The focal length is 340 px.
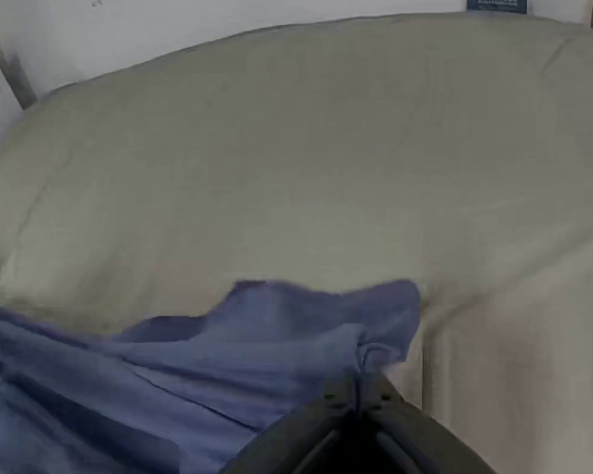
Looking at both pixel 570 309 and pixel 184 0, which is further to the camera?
pixel 184 0

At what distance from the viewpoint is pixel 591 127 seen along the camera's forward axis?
0.293m

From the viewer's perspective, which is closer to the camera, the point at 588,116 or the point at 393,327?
the point at 393,327

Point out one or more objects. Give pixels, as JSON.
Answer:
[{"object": "shirt", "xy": [84, 397]}]

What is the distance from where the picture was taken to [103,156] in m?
0.537

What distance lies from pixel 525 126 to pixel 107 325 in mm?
503

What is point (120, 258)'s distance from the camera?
0.357m

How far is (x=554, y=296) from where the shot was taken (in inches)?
8.09

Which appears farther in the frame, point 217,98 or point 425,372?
point 217,98

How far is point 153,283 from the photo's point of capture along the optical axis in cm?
32.1

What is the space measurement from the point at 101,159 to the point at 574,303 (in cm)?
67.0

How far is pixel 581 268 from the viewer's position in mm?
208

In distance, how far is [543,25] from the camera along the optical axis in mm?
543

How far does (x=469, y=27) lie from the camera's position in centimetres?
58.2

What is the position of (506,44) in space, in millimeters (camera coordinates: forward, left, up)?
(491, -380, 370)

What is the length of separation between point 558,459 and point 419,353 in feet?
0.408

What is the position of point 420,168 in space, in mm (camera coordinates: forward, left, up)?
(326, -124, 70)

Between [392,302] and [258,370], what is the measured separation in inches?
4.18
